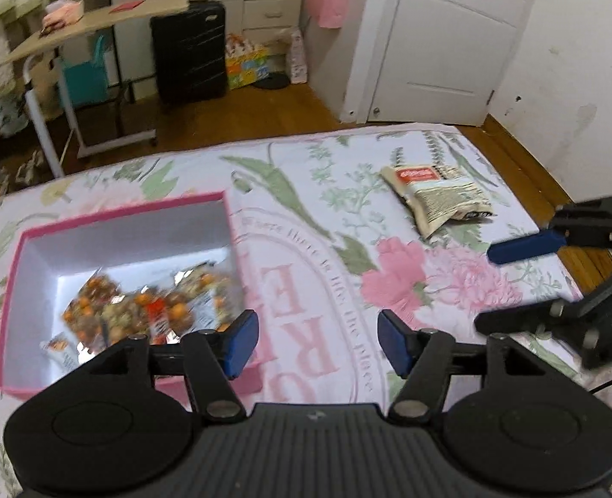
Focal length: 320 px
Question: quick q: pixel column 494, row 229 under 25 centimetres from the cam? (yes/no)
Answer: no

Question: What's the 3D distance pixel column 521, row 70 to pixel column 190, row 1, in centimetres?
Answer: around 177.3 centimetres

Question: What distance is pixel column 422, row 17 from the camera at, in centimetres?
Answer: around 107.5 centimetres

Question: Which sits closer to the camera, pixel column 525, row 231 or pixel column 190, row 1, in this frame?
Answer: pixel column 525, row 231

